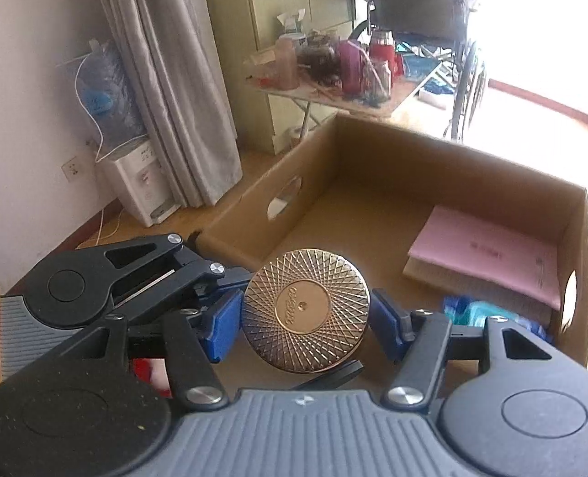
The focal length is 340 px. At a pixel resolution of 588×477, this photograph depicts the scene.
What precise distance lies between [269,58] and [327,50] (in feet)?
0.73

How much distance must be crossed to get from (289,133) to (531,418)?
5.449 feet

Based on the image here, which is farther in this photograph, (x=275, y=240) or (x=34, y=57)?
(x=34, y=57)

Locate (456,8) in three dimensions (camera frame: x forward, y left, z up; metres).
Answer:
(1.056, -0.668, 0.941)

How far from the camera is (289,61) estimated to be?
1.02 metres

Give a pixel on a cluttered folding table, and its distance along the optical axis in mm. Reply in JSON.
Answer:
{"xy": [345, 72], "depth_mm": 961}

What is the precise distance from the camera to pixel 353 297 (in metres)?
0.13

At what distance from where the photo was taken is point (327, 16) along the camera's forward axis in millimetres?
1421

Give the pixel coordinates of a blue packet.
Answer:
[481, 310]

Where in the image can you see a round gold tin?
(306,310)

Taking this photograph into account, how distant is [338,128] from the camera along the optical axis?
0.50 metres

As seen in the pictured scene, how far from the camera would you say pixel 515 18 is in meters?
1.59

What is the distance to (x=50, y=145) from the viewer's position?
110.6cm

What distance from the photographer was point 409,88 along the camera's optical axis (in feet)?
3.27

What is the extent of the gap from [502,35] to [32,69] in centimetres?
272.7

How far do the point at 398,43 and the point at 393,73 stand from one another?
0.58 m

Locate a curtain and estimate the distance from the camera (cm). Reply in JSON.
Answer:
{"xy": [171, 72], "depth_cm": 105.0}

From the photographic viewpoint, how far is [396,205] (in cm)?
50.7

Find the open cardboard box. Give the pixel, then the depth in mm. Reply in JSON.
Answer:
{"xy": [391, 174], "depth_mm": 503}

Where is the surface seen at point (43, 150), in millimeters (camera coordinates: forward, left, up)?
(1091, 1033, 340)

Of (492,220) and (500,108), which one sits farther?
(500,108)

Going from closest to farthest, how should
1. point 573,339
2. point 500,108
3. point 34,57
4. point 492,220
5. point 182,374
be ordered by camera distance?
point 182,374 < point 573,339 < point 492,220 < point 34,57 < point 500,108

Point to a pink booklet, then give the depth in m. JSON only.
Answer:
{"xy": [481, 250], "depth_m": 0.393}
